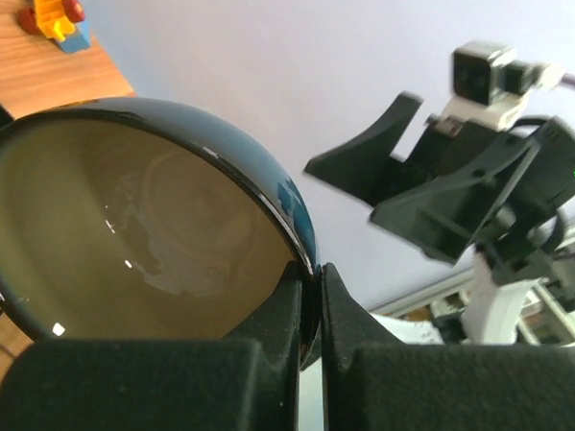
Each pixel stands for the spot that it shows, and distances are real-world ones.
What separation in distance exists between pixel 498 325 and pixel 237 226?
461 millimetres

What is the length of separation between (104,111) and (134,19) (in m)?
0.631

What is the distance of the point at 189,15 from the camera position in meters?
0.644

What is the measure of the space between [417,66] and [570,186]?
0.386 meters

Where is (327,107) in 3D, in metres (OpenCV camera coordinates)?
(0.069, -0.182, 0.692)

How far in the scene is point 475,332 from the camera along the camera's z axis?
21.17 inches

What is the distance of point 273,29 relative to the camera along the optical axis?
2.118 ft

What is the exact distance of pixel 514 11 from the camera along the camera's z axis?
60.8 cm

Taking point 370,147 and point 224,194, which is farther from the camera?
point 370,147

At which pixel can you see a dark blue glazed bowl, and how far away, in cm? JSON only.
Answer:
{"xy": [131, 232], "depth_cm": 17.3}

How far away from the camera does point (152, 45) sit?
2.180ft

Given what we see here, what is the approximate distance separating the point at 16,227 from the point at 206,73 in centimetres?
57.2

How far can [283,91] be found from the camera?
0.685m

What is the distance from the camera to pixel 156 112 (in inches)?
4.65

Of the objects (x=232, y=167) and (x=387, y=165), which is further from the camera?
(x=387, y=165)

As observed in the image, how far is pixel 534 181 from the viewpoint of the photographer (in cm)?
33.7

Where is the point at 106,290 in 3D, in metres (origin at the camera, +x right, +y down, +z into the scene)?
(-0.076, 0.031, 0.178)

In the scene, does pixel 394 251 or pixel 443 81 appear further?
pixel 394 251
